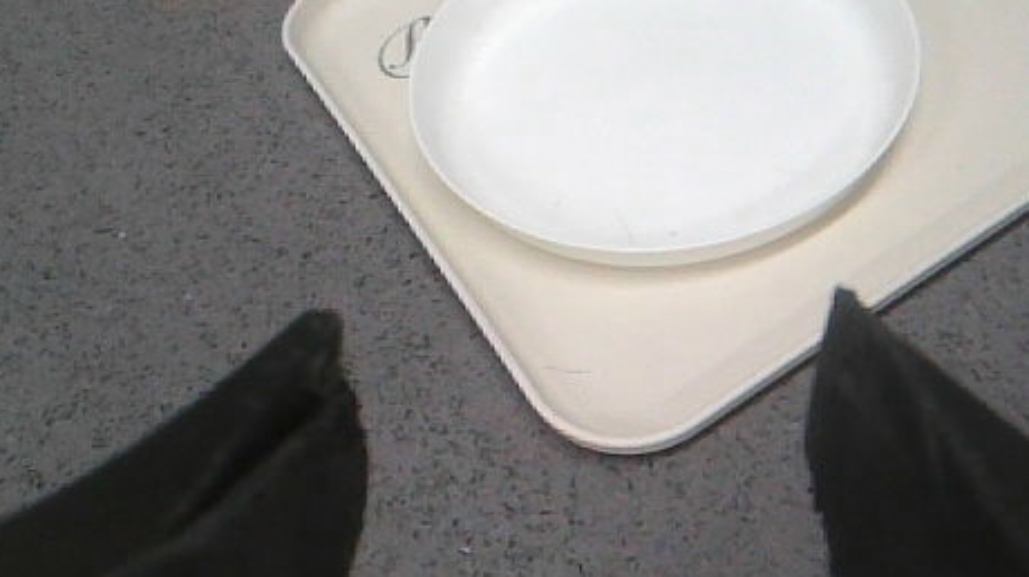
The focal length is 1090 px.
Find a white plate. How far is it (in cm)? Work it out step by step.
Pixel: (663, 81)
Endpoints: (410, 108), (920, 61)
Apparent size = √((920 − 410)² + (108 − 61)²) = 512 px
Physical size ≈ 17.9 cm
Depth = focal length × physical size ÷ apparent size = 1090 × 17.9 ÷ 512 = 38.1 cm
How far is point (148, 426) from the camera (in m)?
0.341
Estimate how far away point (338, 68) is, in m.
0.444
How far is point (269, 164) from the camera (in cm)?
41.3
